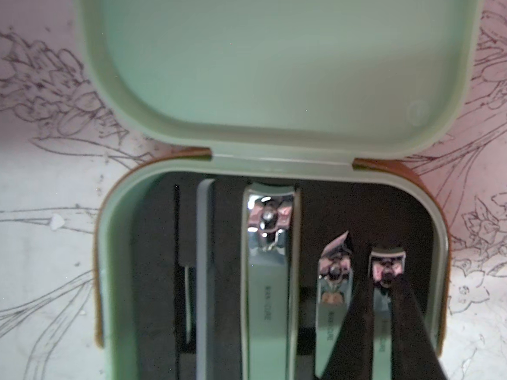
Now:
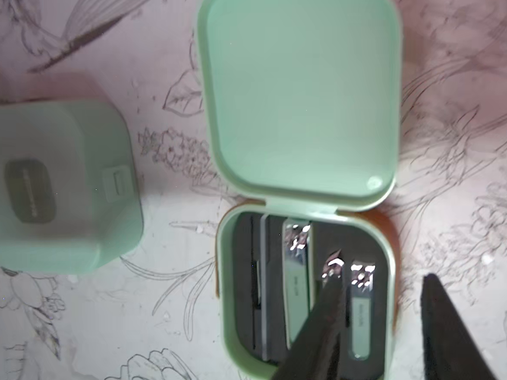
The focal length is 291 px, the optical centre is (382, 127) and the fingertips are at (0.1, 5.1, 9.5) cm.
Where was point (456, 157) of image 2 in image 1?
out of view
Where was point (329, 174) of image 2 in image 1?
[339, 99]
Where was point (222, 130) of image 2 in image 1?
[114, 23]
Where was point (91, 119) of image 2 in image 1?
out of view
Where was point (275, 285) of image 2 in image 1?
[223, 307]
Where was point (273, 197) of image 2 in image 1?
[226, 144]
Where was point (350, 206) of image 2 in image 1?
[378, 152]
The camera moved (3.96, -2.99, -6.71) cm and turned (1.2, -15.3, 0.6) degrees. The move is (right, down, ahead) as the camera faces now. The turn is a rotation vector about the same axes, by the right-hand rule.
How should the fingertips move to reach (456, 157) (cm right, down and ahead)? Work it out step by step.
Match in image 1: out of view, so can't triangulate
Depth by eye ≈ 15.8 cm
Right of the camera = (x - centre x) * depth / focal length = (456 - 382) * 15.8 / 291 = 4.0 cm
Down from the camera = (y - centre y) * depth / focal length = (157 - 127) * 15.8 / 291 = 1.6 cm
From the fingertips = (right, down, depth) - fingertips = (4.0, 1.6, 15.8) - (0.1, 5.1, 9.5) = (3.9, -3.5, 6.3) cm
If I closed now, would that point be between the fingertips? no
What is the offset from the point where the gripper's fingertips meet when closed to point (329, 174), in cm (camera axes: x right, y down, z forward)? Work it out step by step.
Match in image 1: (339, 99)
Lens distortion: small
Corrected for the turn = (339, 99) rotated by (-1.2, 15.3, -0.6) degrees = (417, 105)
Shift in x = 417 - 329 = 88 px
Pixels from centre = 417 - 382 = 35 px
Depth = (focal length * move right - pixels from centre * move ahead) / shift = (291 * 3.96 - 35 * (-6.71)) / 88 = (1152.36 - (-234.85)) / 88 = 1387.21 / 88 = 15.8 cm
Right of the camera = (x - centre x) * depth / focal length = (329 - 382) * 15.8 / 291 = -2.9 cm
Down from the camera = (y - centre y) * depth / focal length = (174 - 127) * 15.8 / 291 = 2.6 cm
From the fingertips = (right, down, depth) - fingertips = (-2.9, 2.6, 15.8) - (0.1, 5.1, 9.5) = (-3.0, -2.5, 6.3) cm
If I closed now, would that point be between the fingertips? no
